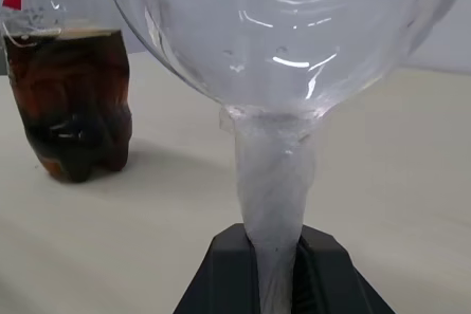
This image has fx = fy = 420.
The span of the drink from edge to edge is 3 inches.
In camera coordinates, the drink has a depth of 10 inches.
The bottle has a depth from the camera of 10 inches.
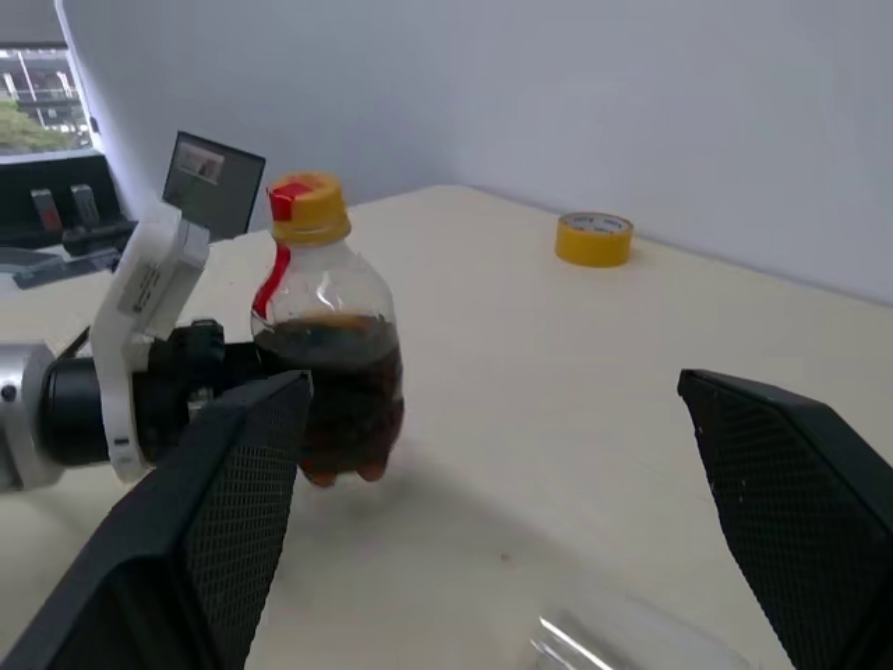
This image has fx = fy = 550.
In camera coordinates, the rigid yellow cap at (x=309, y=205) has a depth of 9 inches.
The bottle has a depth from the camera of 10 inches.
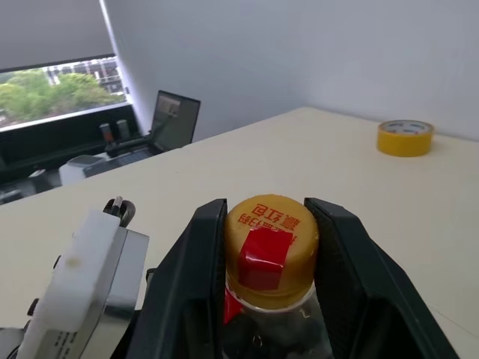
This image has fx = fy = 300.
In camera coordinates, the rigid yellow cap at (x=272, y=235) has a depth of 3 inches.
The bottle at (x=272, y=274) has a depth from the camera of 3 inches.
